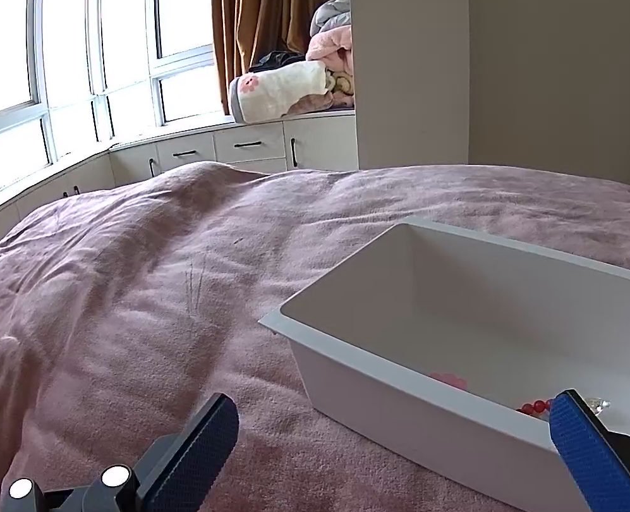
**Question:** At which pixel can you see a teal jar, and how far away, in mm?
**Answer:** Can't see any teal jar

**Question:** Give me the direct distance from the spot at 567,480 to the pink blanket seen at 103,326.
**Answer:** About 441 mm

